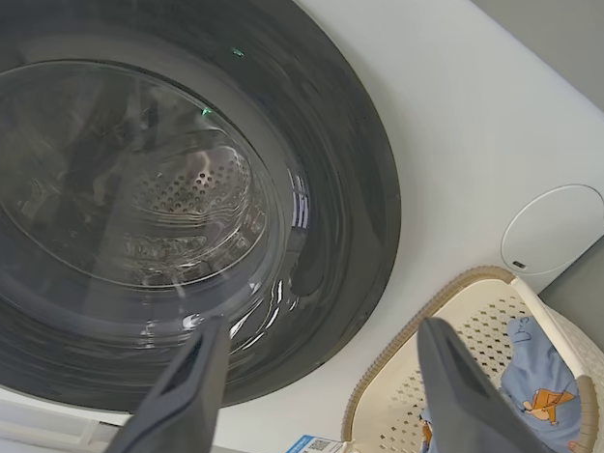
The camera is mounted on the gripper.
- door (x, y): (348, 178)
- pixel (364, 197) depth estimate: 14.5 inches
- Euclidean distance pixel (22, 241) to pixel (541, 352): 18.4 inches
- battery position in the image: no battery in view
